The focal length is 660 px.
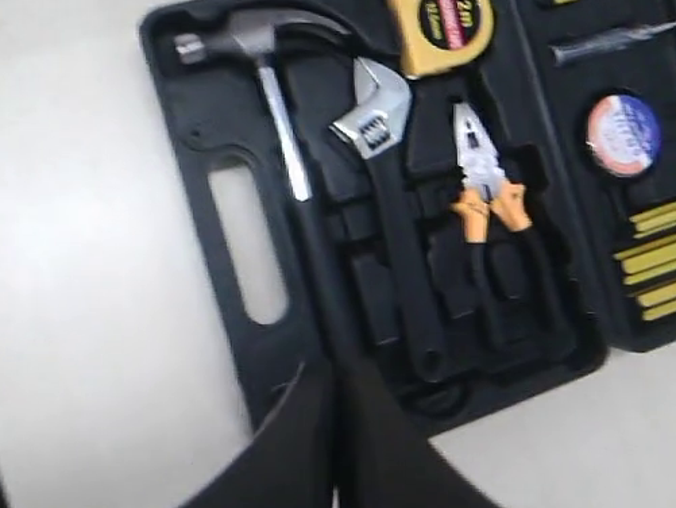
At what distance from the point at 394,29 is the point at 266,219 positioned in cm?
13.7

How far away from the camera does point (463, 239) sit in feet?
1.287

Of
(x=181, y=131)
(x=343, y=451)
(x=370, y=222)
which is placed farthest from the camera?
(x=370, y=222)

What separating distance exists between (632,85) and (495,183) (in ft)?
0.368

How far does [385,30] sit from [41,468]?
30.8 cm

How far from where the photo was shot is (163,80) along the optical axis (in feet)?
1.163

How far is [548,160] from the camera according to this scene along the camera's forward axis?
40.5 cm

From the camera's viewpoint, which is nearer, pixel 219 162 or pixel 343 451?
pixel 343 451

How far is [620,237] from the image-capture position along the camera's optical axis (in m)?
0.427

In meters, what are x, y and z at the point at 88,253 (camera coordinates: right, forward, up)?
(-0.137, 0.363, 0.000)

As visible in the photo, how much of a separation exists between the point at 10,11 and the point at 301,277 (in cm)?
21.8

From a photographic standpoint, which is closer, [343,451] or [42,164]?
[343,451]

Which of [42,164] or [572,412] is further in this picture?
[572,412]

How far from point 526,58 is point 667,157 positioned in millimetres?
113

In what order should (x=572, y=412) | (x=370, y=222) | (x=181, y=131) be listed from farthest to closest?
(x=572, y=412), (x=370, y=222), (x=181, y=131)

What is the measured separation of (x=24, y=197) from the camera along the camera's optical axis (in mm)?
358

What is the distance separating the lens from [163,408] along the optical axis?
0.370m

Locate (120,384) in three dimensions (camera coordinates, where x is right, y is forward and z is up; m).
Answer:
(-0.119, 0.365, -0.071)

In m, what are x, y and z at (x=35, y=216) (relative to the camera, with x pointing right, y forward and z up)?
(-0.164, 0.359, 0.020)

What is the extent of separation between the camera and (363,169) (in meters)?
0.383

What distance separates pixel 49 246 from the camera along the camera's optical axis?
359 mm

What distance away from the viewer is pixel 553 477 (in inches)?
16.83

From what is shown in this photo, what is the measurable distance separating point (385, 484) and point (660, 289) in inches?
15.88
